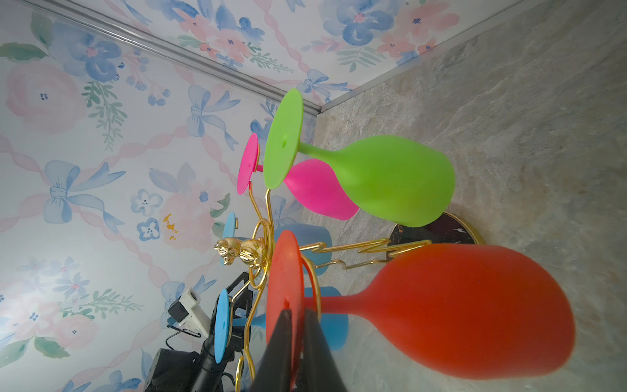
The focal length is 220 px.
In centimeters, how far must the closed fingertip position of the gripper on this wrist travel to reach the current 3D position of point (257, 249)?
12.9

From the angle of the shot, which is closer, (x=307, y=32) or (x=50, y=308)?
(x=307, y=32)

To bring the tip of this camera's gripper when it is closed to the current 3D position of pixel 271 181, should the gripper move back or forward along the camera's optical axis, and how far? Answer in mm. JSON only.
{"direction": "forward", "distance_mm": 85}

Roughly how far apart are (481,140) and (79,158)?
0.84 meters

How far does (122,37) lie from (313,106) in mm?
566

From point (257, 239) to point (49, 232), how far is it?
63.3 centimetres

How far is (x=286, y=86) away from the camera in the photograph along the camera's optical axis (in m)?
0.72

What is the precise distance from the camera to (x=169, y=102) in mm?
637

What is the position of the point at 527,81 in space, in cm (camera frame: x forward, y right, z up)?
(28.4, 30.0, 13.9)

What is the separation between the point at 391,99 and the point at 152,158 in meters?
0.64

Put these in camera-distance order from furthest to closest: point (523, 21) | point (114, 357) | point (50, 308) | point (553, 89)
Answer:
point (114, 357) > point (50, 308) > point (523, 21) > point (553, 89)

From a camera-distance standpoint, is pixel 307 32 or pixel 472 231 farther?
pixel 307 32

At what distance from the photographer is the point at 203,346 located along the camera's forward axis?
41.5 centimetres

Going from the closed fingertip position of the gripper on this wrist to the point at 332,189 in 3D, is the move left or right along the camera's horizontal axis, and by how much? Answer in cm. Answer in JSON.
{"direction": "right", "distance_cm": 5.0}

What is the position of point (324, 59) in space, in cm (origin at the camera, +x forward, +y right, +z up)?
(54.4, 7.0, 31.7)

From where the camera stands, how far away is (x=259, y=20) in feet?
1.53

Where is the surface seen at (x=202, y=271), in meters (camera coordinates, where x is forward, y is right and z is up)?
(0.698, -0.298, -0.223)

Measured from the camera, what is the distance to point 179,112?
0.65 m

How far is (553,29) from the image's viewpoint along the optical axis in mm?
270

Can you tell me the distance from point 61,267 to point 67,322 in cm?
14.0

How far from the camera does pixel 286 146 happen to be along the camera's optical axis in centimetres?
16.3

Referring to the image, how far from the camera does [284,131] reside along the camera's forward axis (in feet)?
0.56

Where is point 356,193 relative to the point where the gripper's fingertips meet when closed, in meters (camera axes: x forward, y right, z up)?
(0.112, 0.057, 0.053)

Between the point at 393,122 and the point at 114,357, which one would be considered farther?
the point at 114,357

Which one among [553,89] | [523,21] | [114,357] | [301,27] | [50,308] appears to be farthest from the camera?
[114,357]

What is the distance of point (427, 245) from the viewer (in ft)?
0.47

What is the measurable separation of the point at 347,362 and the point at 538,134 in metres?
0.50
